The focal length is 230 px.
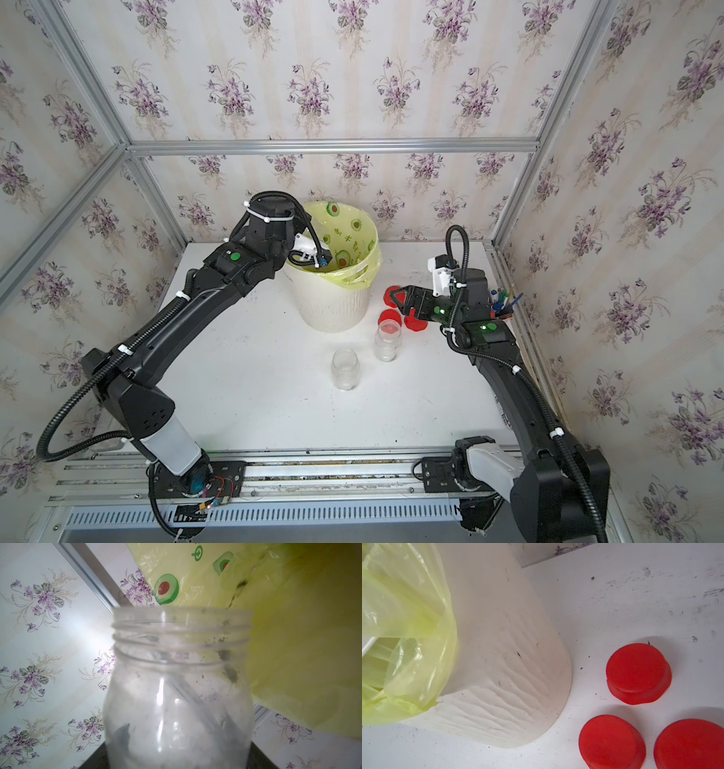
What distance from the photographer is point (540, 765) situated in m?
0.331

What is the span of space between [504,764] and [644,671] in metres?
0.236

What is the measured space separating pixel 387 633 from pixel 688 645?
0.336 metres

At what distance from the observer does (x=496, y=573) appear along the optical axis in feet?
0.652

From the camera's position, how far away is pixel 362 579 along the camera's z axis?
0.363ft

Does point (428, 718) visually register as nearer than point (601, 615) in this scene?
Yes

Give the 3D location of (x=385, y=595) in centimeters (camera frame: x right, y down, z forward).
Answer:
(-8.9, -3.2, 11.8)

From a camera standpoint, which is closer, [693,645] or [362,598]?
[362,598]

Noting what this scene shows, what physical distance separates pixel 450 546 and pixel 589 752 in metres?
0.250

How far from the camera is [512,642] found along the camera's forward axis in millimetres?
224

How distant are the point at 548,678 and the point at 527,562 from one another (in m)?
0.384

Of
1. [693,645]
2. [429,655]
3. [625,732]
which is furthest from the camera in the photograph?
[693,645]

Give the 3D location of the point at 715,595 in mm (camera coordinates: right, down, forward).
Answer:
(208, -68, 344)

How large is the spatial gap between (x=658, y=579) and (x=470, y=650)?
321mm

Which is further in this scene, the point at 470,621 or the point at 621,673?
the point at 621,673

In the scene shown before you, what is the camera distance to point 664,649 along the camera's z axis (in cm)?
33.8

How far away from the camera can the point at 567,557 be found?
511 millimetres

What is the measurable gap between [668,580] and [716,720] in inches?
7.65

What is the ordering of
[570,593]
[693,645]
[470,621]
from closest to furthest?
[470,621] < [693,645] < [570,593]

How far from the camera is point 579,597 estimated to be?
1.464 feet

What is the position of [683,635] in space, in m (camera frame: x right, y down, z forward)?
(0.171, -0.021, 0.336)

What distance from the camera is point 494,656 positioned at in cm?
20.7

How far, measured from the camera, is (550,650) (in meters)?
0.298
